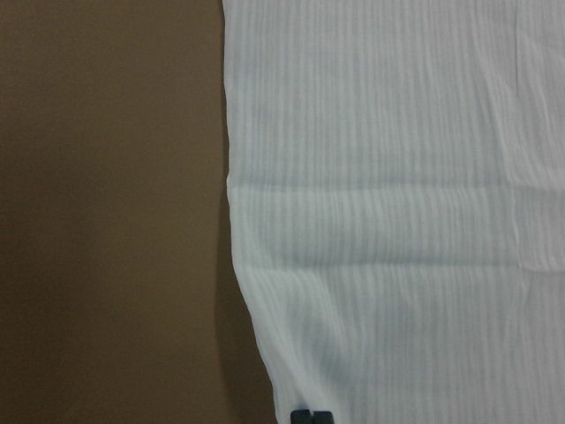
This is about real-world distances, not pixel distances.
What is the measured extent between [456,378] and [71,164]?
0.713 feet

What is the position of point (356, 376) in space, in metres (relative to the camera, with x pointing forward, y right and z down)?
(0.192, 0.034, 0.076)

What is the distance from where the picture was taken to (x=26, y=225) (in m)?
0.20

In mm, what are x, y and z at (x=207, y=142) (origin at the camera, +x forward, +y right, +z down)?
(217, -40, -38)

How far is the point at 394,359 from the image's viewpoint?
0.19 meters

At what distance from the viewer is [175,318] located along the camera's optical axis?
0.640 feet

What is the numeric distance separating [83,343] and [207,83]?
0.478 ft

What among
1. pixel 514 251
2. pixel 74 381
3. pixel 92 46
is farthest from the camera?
pixel 92 46

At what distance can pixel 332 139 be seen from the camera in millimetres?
219

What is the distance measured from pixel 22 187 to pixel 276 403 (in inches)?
6.41

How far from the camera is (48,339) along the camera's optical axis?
190mm

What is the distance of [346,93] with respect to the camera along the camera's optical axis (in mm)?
226

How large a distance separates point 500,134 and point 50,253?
0.788 ft

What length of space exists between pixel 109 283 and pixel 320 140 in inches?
5.03

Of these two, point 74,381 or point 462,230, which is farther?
point 462,230

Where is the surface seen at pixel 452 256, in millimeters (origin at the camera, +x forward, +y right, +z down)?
(206, 85, 21)

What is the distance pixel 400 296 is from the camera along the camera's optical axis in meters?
0.20

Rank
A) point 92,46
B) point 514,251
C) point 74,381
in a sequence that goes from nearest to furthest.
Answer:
point 74,381, point 514,251, point 92,46

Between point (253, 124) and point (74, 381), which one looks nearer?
point (74, 381)

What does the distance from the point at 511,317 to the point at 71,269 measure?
8.47 inches

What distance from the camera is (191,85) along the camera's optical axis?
0.737 feet

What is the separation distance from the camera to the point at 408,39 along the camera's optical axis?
237mm

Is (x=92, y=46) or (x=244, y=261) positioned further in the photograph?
(x=92, y=46)
